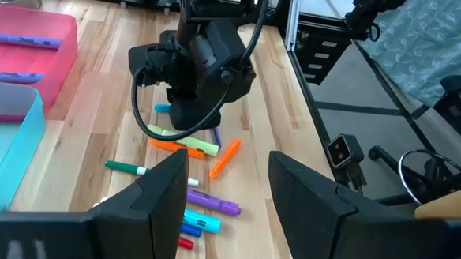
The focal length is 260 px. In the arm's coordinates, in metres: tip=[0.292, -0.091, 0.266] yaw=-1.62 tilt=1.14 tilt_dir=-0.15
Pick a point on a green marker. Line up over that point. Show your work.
Green marker: at (212, 148)
Going straight down, the gripper lands: below the picture
Error right in the picture: about 0.042 m
Error up in the picture: about 0.189 m
Picture right, in the arm's axes = (cos(yaw), sin(yaw)) = (cos(-1.62), sin(-1.62)) = (-0.049, -0.999)
Picture up, in the arm's axes = (-sin(yaw), cos(yaw)) = (0.999, -0.049)
Move = error right * picture right + error up * picture up = 0.042 * (-0.049, -0.999) + 0.189 * (0.999, -0.049) = (0.187, -0.051) m
Goal = tip + move = (0.292, -0.091) + (0.187, -0.051) = (0.479, -0.142) m
Length of the move = sqrt(0.187^2 + (-0.051)^2) = 0.194 m
Lined up before moving (within 0.02 m)? 0.194 >= 0.02, so no
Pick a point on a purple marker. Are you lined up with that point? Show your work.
Purple marker: at (198, 198)
Going straight down, the gripper lands: below the picture
Error right in the picture: about 0.023 m
Error up in the picture: about 0.106 m
Picture right, in the arm's axes = (cos(yaw), sin(yaw)) = (cos(-1.62), sin(-1.62)) = (-0.049, -0.999)
Picture up, in the arm's axes = (-sin(yaw), cos(yaw)) = (0.999, -0.049)
Move = error right * picture right + error up * picture up = 0.023 * (-0.049, -0.999) + 0.106 * (0.999, -0.049) = (0.105, -0.028) m
Goal = tip + move = (0.292, -0.091) + (0.105, -0.028) = (0.397, -0.119) m
Length of the move = sqrt(0.105^2 + (-0.028)^2) = 0.109 m
Lined up (within 0.02 m)? 0.109 >= 0.02, so no
